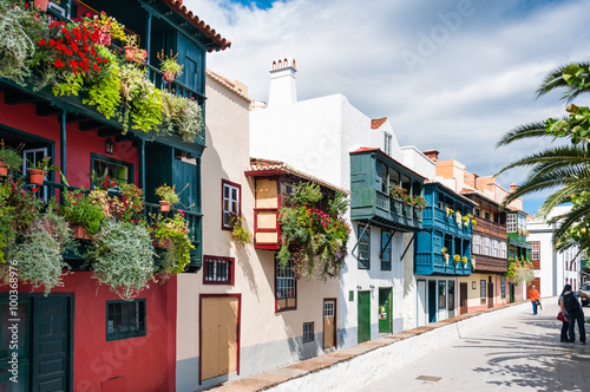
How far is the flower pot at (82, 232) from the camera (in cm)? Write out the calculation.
Opposite edges: (71, 236), (90, 236)
Physical size: about 30.7 cm
Size in the image = 90 - 71 = 19 px
Focal length: about 550 px
Distance from the camera = focal length * physical size / size in the image = 550 * 30.7 / 19 = 888.7 cm
